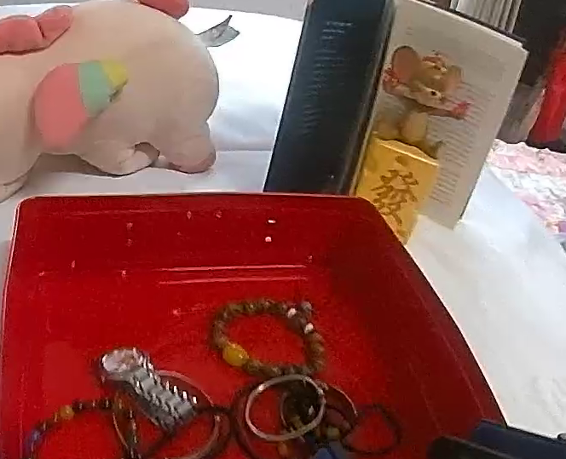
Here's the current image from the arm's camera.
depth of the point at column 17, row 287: 26.7 centimetres.
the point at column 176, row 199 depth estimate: 34.3 centimetres.
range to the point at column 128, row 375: 27.2 centimetres.
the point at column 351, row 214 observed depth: 39.3 centimetres.
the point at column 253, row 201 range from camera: 36.5 centimetres.
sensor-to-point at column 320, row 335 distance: 34.6 centimetres.
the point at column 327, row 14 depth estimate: 37.8 centimetres.
